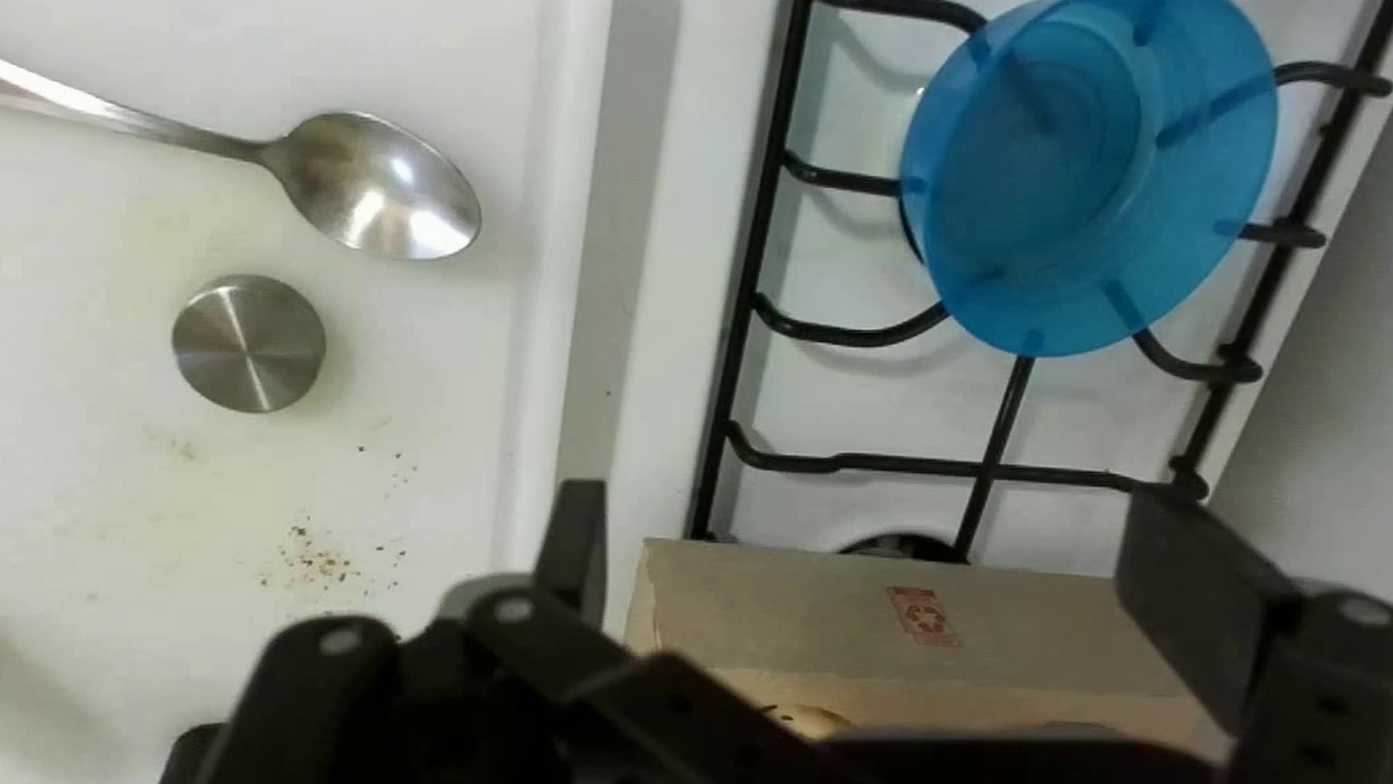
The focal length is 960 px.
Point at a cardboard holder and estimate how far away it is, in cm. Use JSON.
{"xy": [777, 611], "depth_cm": 36.6}
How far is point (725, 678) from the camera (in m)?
0.335
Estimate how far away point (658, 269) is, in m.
0.370
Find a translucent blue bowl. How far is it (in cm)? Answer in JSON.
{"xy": [1092, 165], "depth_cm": 35.2}
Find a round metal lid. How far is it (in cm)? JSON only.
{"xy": [249, 345], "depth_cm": 30.5}
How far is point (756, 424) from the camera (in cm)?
43.0
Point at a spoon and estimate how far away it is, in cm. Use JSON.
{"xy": [371, 185], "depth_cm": 28.4}
